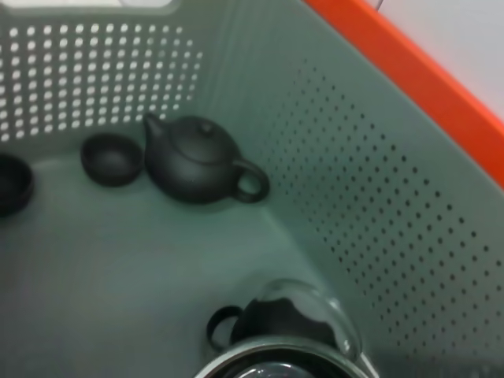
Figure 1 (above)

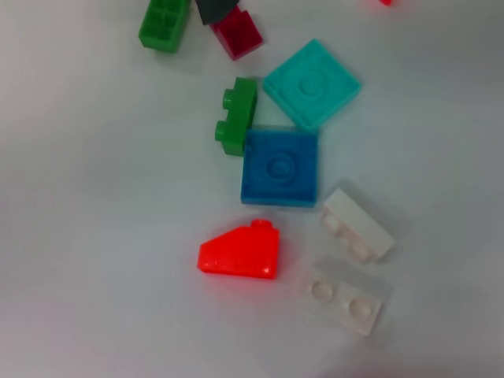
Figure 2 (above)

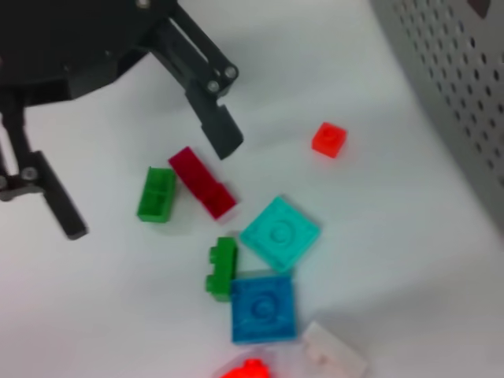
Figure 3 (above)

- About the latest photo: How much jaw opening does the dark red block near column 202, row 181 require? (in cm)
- 1.6 centimetres
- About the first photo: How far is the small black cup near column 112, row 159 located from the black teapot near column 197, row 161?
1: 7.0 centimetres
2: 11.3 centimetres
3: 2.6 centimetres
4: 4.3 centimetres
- 1
